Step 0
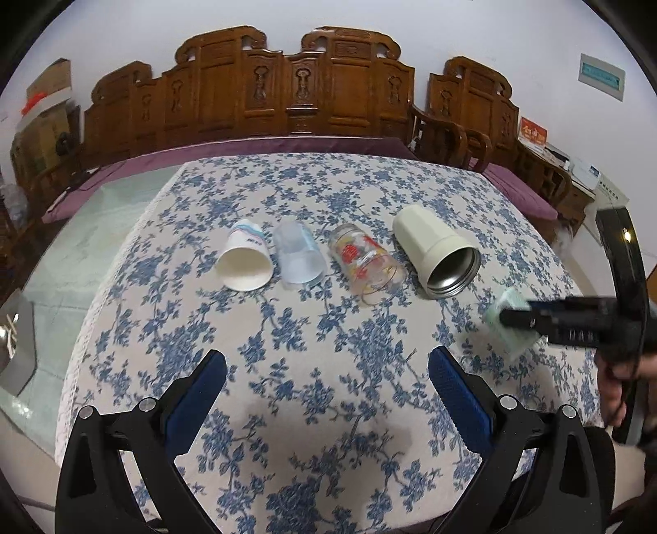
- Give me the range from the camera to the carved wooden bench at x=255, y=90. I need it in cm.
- around 99.1 cm
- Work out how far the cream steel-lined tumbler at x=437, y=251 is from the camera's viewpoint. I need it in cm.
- around 28.2 cm
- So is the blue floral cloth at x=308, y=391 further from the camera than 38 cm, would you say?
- no
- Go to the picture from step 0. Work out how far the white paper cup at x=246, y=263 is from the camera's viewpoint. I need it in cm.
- around 29.4 cm
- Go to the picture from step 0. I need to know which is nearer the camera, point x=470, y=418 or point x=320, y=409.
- point x=470, y=418
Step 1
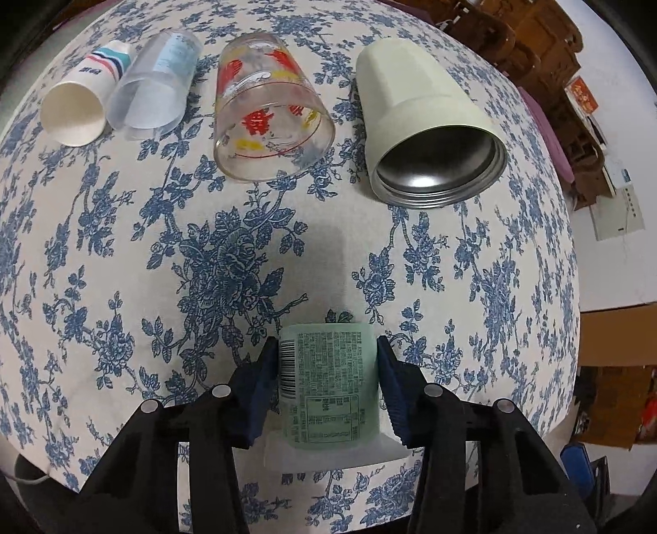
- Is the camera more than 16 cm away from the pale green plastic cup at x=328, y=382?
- no
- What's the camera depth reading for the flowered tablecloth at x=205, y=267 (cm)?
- around 13.0 cm
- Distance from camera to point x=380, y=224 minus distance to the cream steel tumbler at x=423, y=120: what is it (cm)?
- around 7.0 cm
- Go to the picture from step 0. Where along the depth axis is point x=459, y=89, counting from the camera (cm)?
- around 100.3 cm
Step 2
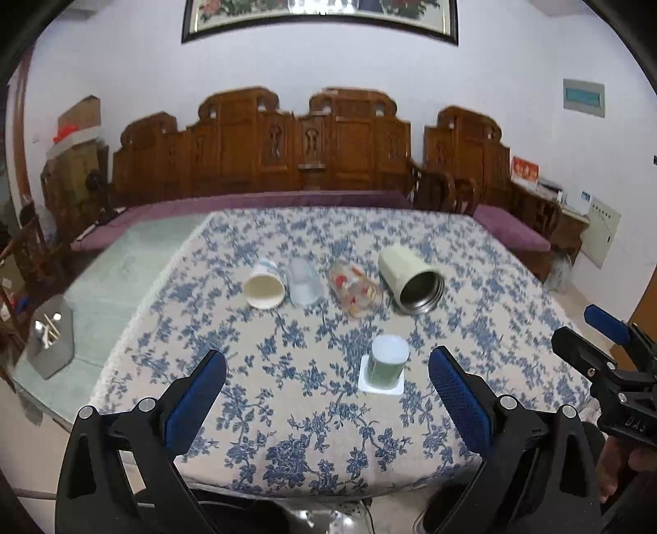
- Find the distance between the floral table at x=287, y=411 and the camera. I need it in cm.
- around 27.8 cm
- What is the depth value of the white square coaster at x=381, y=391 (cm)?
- around 30.4 cm
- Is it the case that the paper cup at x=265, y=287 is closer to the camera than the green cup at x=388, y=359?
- no
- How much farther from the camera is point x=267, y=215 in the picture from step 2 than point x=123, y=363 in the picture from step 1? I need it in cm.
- 66.5 cm
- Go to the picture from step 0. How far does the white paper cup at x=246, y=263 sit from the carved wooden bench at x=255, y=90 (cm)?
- around 120.8 cm
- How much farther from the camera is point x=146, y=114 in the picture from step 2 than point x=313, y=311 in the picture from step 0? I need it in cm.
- 82.2 cm
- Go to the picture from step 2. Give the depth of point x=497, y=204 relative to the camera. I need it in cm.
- around 144.5 cm
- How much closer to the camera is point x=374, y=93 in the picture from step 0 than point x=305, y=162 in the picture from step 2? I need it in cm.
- 30.5 cm
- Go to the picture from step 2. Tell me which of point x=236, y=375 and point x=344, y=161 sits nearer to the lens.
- point x=236, y=375
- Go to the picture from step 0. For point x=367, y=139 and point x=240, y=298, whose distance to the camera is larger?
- point x=367, y=139
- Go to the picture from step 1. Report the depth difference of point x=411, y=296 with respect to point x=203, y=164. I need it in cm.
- around 3.1 cm
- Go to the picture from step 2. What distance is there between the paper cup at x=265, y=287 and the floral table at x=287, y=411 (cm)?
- around 21.0 cm
